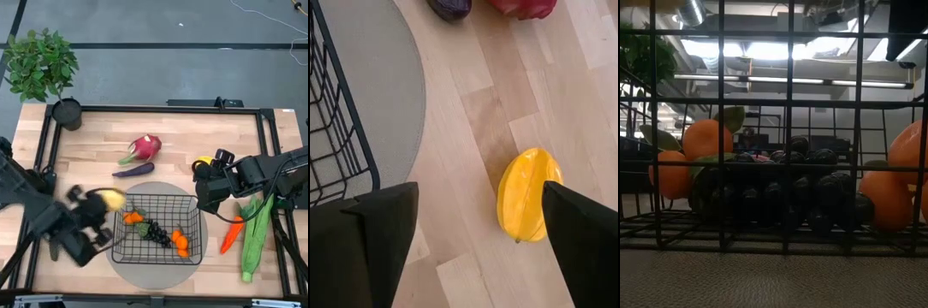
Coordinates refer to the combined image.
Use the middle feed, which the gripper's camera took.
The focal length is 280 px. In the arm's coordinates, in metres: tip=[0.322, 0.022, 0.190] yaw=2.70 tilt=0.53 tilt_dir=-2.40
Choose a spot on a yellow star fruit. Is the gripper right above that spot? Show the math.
Yellow star fruit: pixel (526, 195)
Spot straight below the gripper: (416, 194)
Gap right in the picture ≈ 0.107 m
Gap up in the picture ≈ 0.001 m
Picture right, in the arm's axes = (cos(yaw), sin(yaw)) = (cos(2.70), sin(2.70)) = (-0.904, 0.427)
Picture up, in the arm's axes = (-sin(yaw), cos(yaw)) = (-0.427, -0.904)
Move = gap right × picture right + gap up × picture up = 0.107 × (-0.904, 0.427) + 0.001 × (-0.427, -0.904) = (-0.097, 0.045) m
Goal = tip + move = (0.322, 0.022) + (-0.097, 0.045) = (0.225, 0.067) m
Length of the move = √((-0.097)² + 0.045²) = 0.107 m
Lined up (within 0.02 m)? 0.107 ≥ 0.02, so no
